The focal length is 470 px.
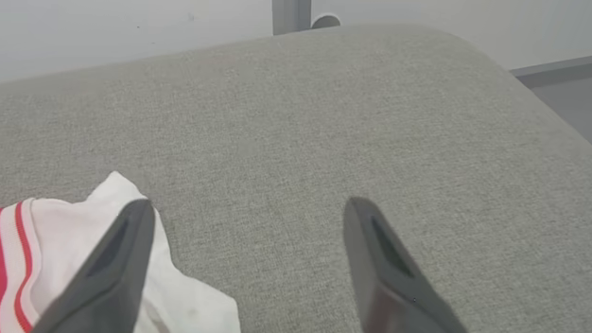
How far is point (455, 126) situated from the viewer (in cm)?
33.4

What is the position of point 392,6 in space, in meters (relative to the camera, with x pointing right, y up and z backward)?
(0.145, 0.241, -0.713)

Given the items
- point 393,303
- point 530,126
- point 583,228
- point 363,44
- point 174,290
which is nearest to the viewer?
point 393,303

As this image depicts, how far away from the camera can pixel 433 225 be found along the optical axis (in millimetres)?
270

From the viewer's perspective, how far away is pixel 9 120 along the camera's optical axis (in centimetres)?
32.0

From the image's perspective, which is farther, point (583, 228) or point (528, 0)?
point (528, 0)

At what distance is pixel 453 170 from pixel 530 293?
83 millimetres

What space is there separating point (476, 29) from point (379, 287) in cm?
80.7

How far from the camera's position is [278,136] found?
31.4 cm

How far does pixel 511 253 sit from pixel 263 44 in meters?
0.256

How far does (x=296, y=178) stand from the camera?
0.287 meters

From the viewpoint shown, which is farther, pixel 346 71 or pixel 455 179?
pixel 346 71

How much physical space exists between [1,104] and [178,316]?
25.5 centimetres

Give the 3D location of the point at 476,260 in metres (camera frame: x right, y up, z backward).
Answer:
(0.091, -0.048, -0.257)

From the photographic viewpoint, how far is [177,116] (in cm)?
32.6

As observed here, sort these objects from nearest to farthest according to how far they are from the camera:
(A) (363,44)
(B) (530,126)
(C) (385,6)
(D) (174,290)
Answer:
(D) (174,290) → (B) (530,126) → (A) (363,44) → (C) (385,6)

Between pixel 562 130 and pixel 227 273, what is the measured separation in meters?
0.249

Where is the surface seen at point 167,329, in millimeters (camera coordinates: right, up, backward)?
(-51, -65, -186)

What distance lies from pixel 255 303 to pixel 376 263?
0.153m

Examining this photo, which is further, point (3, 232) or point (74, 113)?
point (74, 113)

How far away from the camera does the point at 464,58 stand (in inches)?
16.02

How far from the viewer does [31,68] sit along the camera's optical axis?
519 millimetres

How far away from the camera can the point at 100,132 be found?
31.0cm
